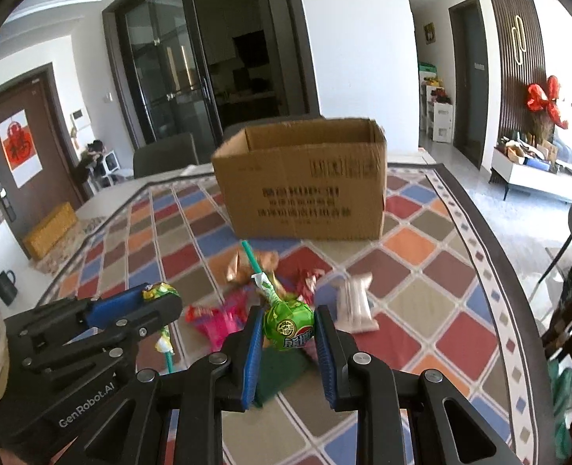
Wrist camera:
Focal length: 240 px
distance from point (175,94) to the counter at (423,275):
1940 millimeters.
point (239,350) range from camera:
79 millimeters.
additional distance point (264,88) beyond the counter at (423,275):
2830 millimeters.
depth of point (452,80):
2227 millimeters.
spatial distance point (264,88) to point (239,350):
3729 millimeters.
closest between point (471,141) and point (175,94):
Point (175,94).
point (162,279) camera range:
354 millimeters.
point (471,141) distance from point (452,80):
919 millimeters.
